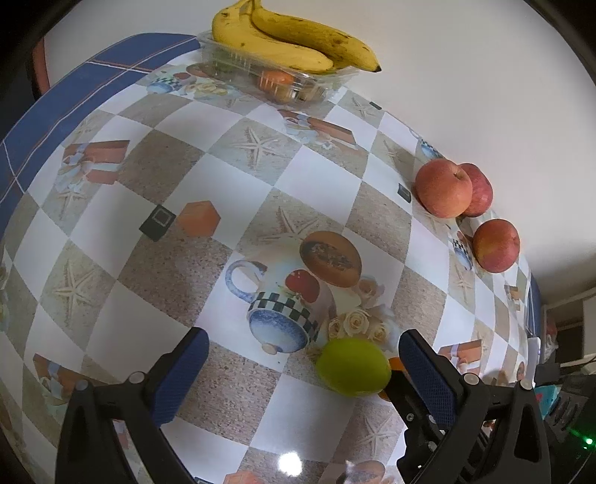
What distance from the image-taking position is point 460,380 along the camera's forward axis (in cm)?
6.3

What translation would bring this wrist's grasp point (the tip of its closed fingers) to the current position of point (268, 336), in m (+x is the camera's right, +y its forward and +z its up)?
(-0.022, 0.013, -0.015)

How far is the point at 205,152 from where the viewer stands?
0.16 meters

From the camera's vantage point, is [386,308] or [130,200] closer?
[130,200]

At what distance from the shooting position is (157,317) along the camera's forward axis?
0.12 m

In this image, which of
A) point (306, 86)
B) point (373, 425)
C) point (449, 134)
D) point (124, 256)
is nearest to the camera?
point (124, 256)

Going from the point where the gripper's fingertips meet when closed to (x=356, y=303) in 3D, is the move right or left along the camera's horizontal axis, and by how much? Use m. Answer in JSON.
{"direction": "right", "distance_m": 0.042}

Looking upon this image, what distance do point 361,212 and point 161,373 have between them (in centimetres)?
18.5

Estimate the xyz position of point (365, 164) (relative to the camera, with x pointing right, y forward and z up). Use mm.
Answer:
(67, 220, 103)

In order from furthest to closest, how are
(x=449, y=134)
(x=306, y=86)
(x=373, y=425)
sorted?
1. (x=449, y=134)
2. (x=306, y=86)
3. (x=373, y=425)

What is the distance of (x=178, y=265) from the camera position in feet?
0.45

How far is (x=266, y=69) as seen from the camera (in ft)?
0.56

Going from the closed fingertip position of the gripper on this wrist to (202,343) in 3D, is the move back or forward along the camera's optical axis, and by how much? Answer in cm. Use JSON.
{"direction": "back", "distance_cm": 3.1}

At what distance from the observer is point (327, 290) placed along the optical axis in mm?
166

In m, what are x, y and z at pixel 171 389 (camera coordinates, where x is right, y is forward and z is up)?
(-0.050, 0.067, -0.049)

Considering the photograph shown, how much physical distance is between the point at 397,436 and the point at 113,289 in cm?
25.7

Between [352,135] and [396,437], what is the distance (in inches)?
12.50

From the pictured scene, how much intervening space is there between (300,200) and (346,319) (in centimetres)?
9.8

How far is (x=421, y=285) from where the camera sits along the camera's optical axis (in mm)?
194

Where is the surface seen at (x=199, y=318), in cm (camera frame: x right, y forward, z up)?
(-6.5, 13.2, -3.6)

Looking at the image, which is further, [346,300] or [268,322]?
[346,300]

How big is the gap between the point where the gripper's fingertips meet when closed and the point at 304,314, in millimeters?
25

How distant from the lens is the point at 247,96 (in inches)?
7.88

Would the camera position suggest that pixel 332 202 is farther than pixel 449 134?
No

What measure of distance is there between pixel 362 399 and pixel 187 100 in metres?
0.33

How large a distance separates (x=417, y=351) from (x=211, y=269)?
129 mm

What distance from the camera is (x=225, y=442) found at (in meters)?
0.11
